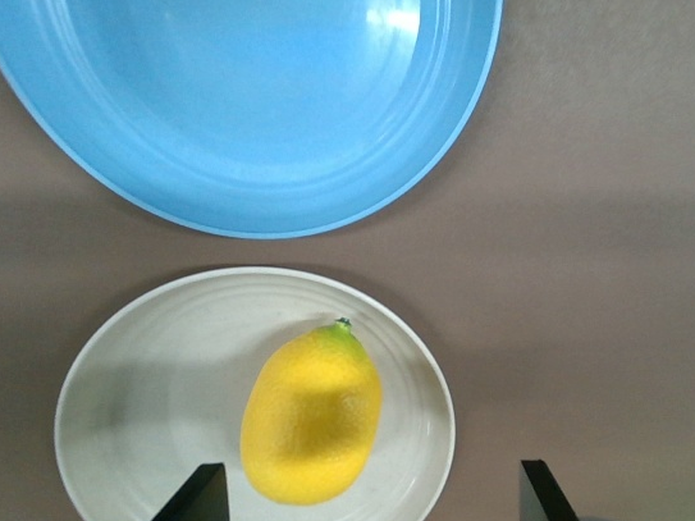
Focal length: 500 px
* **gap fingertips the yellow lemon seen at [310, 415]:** 5.3 cm
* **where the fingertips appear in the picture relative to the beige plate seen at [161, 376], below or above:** below
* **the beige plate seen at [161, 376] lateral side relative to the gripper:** left
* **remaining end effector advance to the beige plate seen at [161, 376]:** 8.5 cm
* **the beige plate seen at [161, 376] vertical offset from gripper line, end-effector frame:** up by 0.6 cm
